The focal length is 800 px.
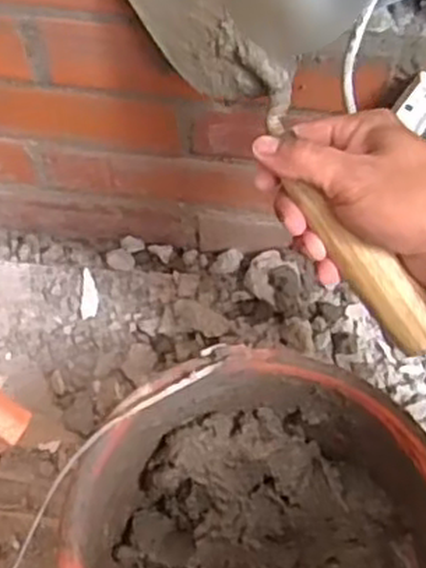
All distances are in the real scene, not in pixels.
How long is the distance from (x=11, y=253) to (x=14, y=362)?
0.366 ft

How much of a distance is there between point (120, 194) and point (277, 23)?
11.01 inches

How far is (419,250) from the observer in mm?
396

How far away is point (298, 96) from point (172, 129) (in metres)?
0.10

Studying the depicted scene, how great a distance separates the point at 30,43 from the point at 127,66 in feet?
0.22

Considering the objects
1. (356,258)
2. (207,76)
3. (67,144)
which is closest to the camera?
(356,258)

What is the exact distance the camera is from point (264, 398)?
54.2 cm

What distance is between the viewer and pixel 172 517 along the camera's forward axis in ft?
1.82

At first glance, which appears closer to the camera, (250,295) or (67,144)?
(67,144)

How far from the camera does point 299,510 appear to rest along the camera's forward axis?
534mm

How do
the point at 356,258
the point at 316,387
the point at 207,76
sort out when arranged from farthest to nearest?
1. the point at 316,387
2. the point at 207,76
3. the point at 356,258

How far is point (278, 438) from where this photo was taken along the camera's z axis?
53.9cm

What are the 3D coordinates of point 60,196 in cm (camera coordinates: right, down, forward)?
(-13.2, -7.7, 69.4)

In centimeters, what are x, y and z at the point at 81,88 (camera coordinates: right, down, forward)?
(-9.2, -13.8, 56.2)

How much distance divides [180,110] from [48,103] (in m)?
0.10

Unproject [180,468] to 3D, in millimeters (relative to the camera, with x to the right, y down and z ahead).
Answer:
(-21, 121, 522)

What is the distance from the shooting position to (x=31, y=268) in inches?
28.91

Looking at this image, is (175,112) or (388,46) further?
(175,112)

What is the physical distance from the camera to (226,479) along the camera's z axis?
0.53 metres

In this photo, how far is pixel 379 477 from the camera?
52.5cm

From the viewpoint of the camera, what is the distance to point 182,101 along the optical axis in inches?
22.04

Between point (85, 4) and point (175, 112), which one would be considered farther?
point (175, 112)

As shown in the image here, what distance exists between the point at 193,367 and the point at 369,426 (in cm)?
12.0
